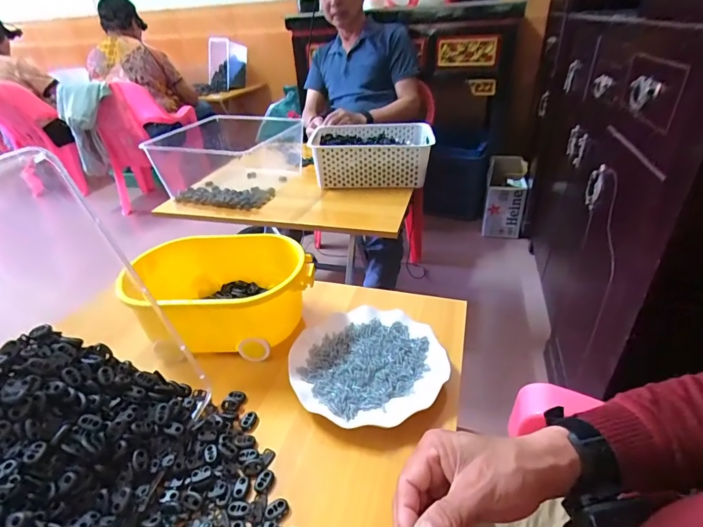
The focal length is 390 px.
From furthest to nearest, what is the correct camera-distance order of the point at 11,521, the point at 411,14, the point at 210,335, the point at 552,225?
the point at 552,225
the point at 411,14
the point at 210,335
the point at 11,521

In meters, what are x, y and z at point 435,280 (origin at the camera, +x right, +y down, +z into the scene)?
(0.308, 0.062, 1.432)

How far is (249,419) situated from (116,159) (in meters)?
2.155

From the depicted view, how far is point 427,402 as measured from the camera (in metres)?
0.419

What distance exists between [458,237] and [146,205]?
1.714 metres

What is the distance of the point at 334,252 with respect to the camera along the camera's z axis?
5.651 ft

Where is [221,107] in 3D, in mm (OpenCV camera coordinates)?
(-798, -955, 2402)

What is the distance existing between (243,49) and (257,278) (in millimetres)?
2456

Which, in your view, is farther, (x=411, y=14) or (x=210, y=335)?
(x=411, y=14)

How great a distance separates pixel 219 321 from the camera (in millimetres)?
465

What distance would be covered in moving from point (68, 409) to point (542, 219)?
1.750 meters

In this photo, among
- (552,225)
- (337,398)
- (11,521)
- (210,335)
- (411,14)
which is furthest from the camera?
(552,225)

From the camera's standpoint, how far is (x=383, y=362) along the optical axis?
0.482 m

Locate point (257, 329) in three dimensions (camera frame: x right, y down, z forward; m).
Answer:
(-0.115, 0.081, 0.481)

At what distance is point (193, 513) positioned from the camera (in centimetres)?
35.2

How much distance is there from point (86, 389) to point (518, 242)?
1.642 metres

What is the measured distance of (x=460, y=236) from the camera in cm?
167.3

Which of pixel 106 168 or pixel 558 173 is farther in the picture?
pixel 106 168

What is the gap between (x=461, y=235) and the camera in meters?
1.685

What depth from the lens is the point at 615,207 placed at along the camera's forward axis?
2.470 ft

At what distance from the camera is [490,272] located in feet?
4.973

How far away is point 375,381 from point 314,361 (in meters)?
0.079

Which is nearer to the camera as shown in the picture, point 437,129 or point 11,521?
point 11,521
